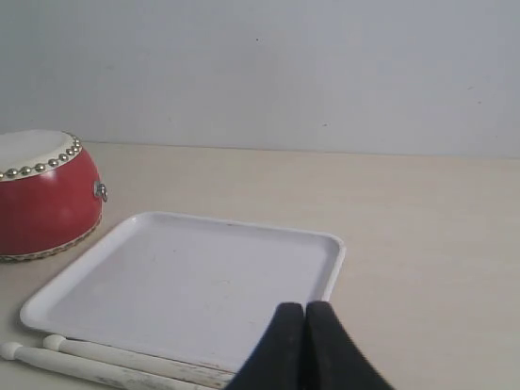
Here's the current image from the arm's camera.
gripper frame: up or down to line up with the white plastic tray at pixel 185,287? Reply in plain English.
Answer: It's down.
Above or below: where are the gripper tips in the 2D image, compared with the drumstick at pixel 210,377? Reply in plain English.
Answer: In the 2D image, the gripper tips are above the drumstick at pixel 210,377.
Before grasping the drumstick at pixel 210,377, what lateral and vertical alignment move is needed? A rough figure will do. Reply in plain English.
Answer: Jog 3 in left and 6 in down.
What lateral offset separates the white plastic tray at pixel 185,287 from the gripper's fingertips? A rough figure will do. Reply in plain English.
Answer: 4 in left, more or less.
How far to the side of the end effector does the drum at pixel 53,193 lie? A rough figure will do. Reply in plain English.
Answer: Something like 9 in left.
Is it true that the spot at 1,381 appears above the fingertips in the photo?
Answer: No.
